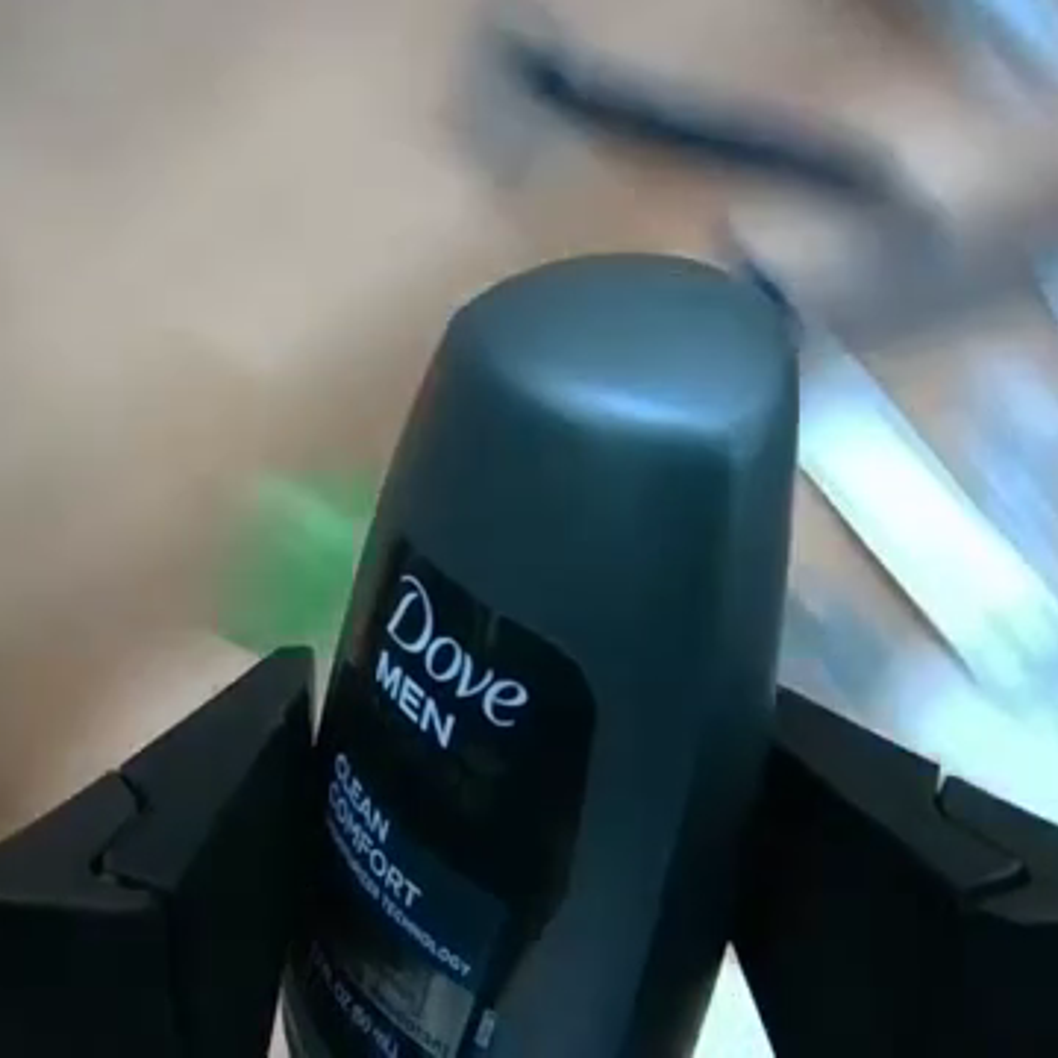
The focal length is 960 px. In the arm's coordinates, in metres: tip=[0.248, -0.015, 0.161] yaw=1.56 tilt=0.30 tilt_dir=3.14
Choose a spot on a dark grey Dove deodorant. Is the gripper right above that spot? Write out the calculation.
Dark grey Dove deodorant: pixel (565, 636)
Where the gripper would land: (494, 702)
Offset right in the picture: about 0.002 m
Offset up in the picture: about 0.014 m
Picture right, in the arm's axes = (cos(yaw), sin(yaw)) = (cos(1.56), sin(1.56)) = (0.011, 1.000)
Picture up, in the arm's axes = (-sin(yaw), cos(yaw)) = (-1.000, 0.011)
Move = offset right * picture right + offset up * picture up = 0.002 * (0.011, 1.000) + 0.014 * (-1.000, 0.011) = (-0.014, 0.002) m
Target = tip + move = (0.248, -0.015) + (-0.014, 0.002) = (0.234, -0.013) m
Distance to move = sqrt((-0.014)^2 + 0.002^2) = 0.014 m
Lined up (within 0.02 m)? 0.014 < 0.02, so yes
